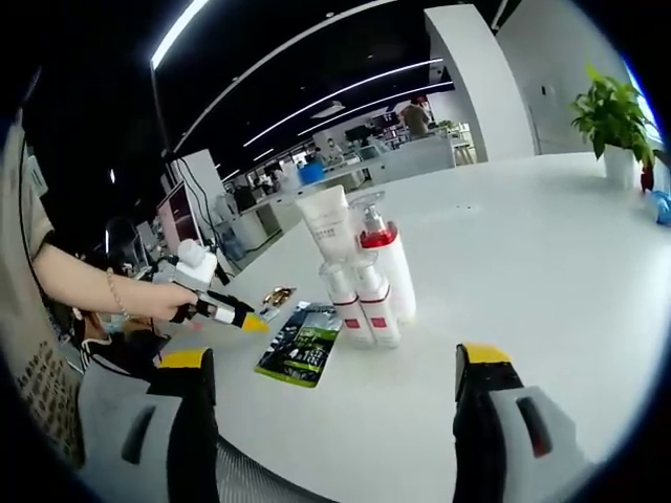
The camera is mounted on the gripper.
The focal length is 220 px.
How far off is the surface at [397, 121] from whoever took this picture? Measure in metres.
4.022 metres.
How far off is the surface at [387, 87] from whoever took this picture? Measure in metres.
4.119 metres.
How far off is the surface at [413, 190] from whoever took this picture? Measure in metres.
0.798 metres.
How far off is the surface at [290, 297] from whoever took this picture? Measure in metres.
0.442 metres.
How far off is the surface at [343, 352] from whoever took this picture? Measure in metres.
0.260 metres.
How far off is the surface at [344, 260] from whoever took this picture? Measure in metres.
0.223 metres.
